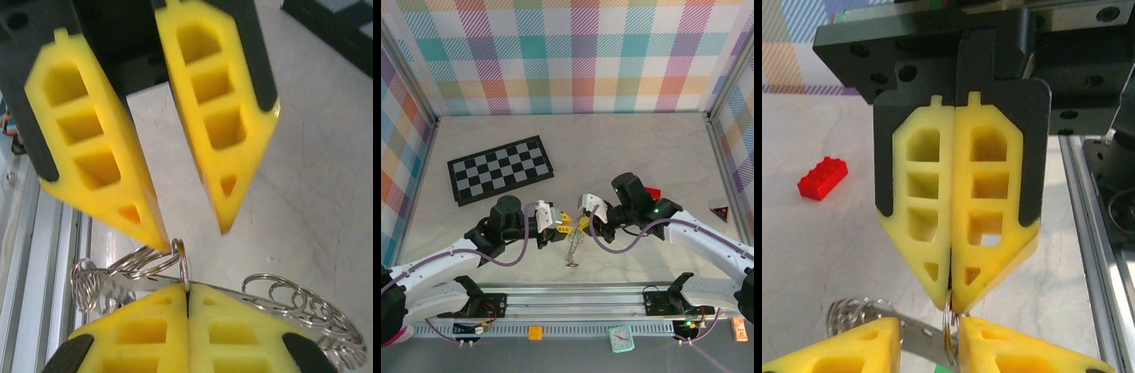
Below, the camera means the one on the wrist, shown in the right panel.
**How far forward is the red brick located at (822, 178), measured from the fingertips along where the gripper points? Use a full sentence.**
In the pointing direction, the distance still to close between the jaws and the red brick located at (822, 178) is 32.5 cm.

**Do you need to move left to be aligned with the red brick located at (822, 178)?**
Yes.

